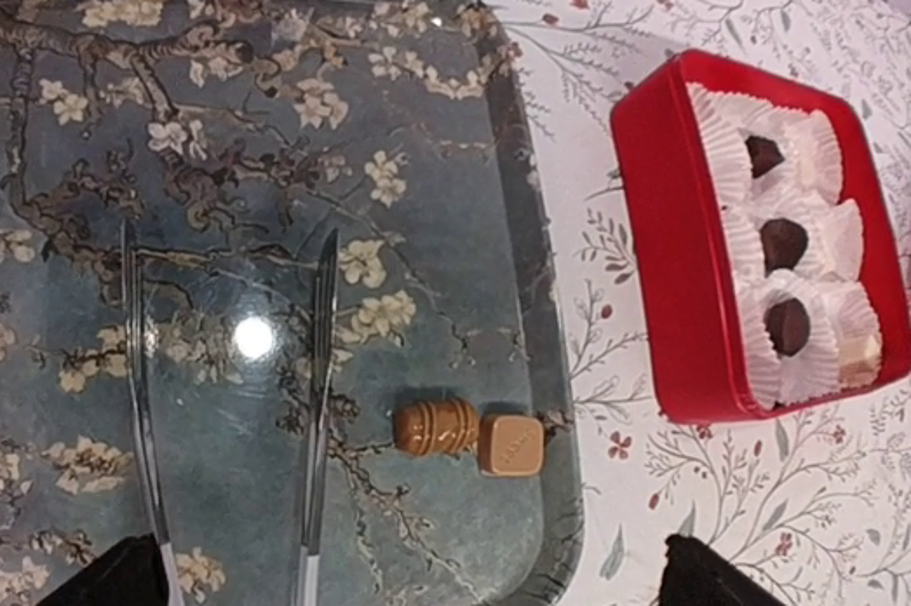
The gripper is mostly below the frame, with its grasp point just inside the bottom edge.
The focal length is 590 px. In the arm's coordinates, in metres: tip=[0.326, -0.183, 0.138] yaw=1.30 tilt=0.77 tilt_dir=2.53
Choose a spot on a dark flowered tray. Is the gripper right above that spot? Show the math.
Dark flowered tray: pixel (244, 108)
Where the gripper would land: (308, 502)
Gap right in the image ≈ -0.034 m
Gap up in the image ≈ 0.159 m
Image right, in the arm's axes = (cos(yaw), sin(yaw)) = (cos(1.30), sin(1.30)) = (0.267, 0.964)
Image up, in the arm's axes = (-sin(yaw), cos(yaw)) = (-0.964, 0.267)
Move = gap right × image right + gap up × image up = -0.034 × (0.267, 0.964) + 0.159 × (-0.964, 0.267) = (-0.162, 0.010) m
New position = tip + move = (0.326, -0.183) + (-0.162, 0.010) = (0.164, -0.173) m
Distance to move = √((-0.162)² + 0.010²) = 0.162 m
Lined up (within 0.02 m)? 0.162 ≥ 0.02, so no
